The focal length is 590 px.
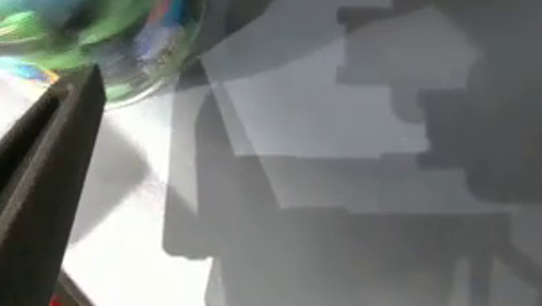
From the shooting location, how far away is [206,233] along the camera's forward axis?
18.9 cm

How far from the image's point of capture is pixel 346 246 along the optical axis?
0.189 metres

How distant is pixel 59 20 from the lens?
0.353ft

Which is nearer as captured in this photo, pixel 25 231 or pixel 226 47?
pixel 25 231

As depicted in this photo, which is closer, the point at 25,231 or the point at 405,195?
the point at 25,231

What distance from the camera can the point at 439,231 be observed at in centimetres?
19.0

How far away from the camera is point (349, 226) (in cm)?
18.9

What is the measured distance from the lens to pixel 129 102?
18.8 cm

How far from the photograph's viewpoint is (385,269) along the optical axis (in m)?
0.188

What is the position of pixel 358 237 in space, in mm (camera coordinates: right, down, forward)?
(28, 27, 189)

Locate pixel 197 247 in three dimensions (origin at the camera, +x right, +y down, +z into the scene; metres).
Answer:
(-0.023, 0.029, 0.188)

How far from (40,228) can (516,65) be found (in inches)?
6.43

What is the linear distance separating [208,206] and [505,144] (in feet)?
0.328

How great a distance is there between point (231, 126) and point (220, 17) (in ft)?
0.124

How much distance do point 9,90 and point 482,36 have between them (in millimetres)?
159

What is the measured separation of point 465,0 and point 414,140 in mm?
53

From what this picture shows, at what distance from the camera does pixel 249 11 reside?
0.647 feet

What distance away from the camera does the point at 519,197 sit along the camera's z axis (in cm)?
19.1

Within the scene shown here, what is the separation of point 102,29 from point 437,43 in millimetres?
119

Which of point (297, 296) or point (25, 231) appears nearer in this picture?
point (25, 231)

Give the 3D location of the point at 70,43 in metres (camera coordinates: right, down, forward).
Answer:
(-0.040, -0.022, 0.118)
